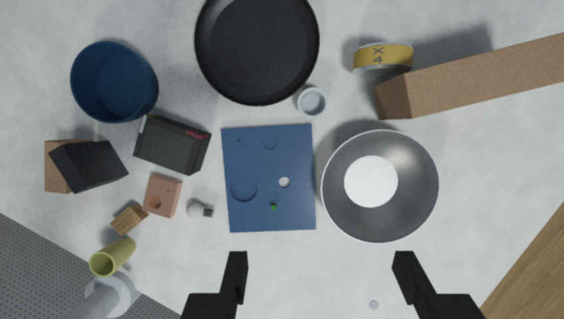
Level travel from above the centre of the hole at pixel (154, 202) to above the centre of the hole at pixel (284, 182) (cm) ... 23.3
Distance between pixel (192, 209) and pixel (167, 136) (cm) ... 13.4
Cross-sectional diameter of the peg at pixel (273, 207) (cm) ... 0.9
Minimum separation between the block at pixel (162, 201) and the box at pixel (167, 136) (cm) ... 3.1
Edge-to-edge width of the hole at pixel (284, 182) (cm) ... 2.0
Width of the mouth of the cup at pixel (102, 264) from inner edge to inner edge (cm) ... 3.8
